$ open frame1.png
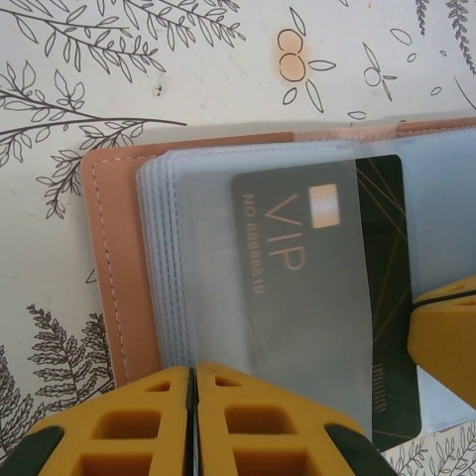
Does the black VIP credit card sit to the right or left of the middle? right
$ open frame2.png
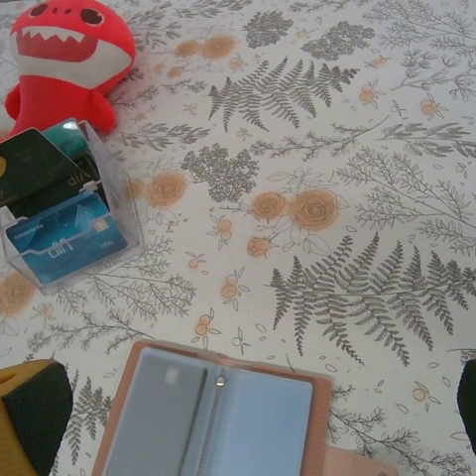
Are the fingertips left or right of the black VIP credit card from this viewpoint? right
